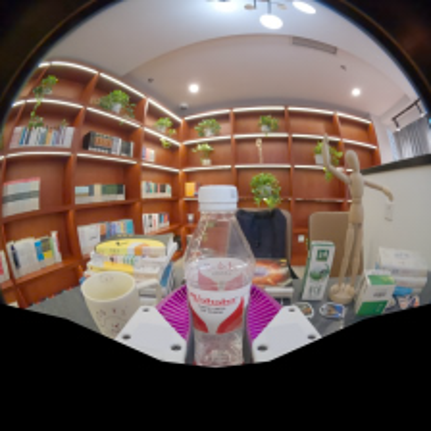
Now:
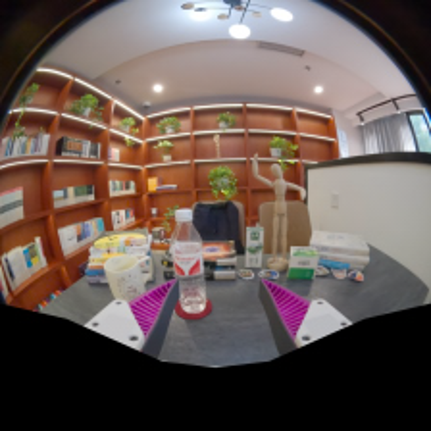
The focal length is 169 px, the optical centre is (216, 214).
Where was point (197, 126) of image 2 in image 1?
[237, 129]
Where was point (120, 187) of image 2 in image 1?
[154, 189]
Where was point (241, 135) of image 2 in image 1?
[284, 140]
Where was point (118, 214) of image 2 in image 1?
[150, 217]
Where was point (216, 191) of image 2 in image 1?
[258, 199]
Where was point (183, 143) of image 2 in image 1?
[224, 147]
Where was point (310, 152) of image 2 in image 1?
hidden
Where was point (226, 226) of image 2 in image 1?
[271, 238]
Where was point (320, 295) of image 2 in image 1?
hidden
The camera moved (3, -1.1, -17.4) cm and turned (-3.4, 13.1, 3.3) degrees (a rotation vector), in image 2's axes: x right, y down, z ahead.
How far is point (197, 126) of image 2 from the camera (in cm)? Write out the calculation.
Match in image 1: (237, 129)
Lens distortion: too large to triangulate
Depth by eye: about 230.9 cm
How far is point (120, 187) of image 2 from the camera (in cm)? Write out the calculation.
Match in image 1: (154, 189)
Lens distortion: too large to triangulate
Depth by eye: about 197.5 cm
